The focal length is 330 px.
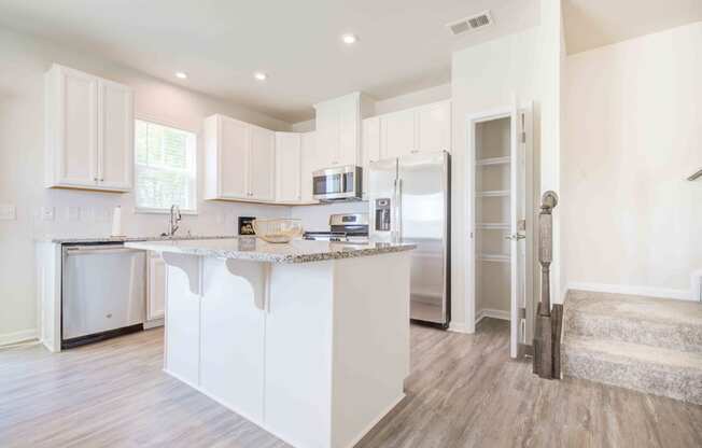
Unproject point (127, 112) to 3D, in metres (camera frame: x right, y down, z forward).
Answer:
(-2.22, -1.11, 3.25)

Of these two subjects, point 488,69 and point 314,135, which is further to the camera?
point 314,135

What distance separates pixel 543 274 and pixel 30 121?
4382 millimetres

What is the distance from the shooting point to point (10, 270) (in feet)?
9.16

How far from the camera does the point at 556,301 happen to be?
8.07ft

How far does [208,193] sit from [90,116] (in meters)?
1.40

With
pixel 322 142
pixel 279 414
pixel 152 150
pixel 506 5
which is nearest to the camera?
pixel 279 414

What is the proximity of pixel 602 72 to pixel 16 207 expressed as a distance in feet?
18.0

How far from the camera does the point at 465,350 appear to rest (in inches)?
103

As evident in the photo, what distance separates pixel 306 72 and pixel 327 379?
10.9ft

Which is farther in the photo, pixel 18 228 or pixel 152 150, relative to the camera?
pixel 152 150

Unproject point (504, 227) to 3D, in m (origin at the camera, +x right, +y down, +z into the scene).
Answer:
(1.63, 0.04, 3.47)

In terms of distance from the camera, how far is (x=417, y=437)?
152cm

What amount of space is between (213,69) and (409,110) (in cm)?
218

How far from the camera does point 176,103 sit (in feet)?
12.8

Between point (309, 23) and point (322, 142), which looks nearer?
point (309, 23)

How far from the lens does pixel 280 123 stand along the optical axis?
5.31 meters

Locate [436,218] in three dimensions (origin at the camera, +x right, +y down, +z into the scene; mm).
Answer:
(843, -58, 3215)

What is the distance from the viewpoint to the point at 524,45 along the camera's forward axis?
2.89 meters

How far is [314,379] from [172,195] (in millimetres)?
3383

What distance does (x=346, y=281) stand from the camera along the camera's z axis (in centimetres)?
140

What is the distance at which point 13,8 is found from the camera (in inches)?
98.8

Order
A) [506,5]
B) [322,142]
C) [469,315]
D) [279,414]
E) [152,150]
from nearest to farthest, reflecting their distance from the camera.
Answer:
[279,414] < [506,5] < [469,315] < [152,150] < [322,142]
